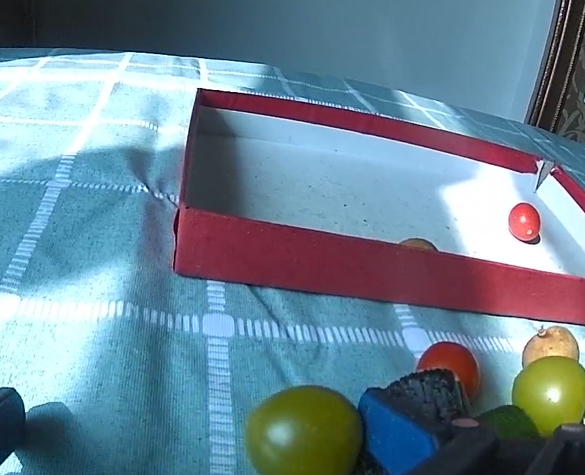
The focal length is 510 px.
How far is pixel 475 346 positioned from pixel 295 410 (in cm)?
13.0

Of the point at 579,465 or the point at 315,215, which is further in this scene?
the point at 315,215

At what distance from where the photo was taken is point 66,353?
0.164 meters

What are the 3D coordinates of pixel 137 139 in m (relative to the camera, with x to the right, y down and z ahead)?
(-0.105, -0.069, 0.333)

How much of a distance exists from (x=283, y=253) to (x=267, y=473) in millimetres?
102

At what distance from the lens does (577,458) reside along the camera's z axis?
8.3 centimetres

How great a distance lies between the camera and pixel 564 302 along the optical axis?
251 millimetres

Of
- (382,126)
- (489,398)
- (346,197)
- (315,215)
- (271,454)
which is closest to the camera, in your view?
(271,454)

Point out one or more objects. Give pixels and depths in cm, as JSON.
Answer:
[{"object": "green tomato", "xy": [305, 442], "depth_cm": 13.0}]

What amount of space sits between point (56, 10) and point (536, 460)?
1321 millimetres

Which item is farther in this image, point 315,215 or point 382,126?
point 382,126

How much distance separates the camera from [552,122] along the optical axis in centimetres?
101.9

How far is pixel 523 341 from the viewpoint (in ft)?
0.796

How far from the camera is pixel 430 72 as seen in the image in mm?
1105

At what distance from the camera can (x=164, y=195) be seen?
0.904ft

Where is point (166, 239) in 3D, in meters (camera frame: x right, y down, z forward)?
(-0.060, 0.001, 0.239)

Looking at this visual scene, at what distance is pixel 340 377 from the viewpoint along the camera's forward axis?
192 millimetres

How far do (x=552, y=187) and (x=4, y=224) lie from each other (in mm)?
428
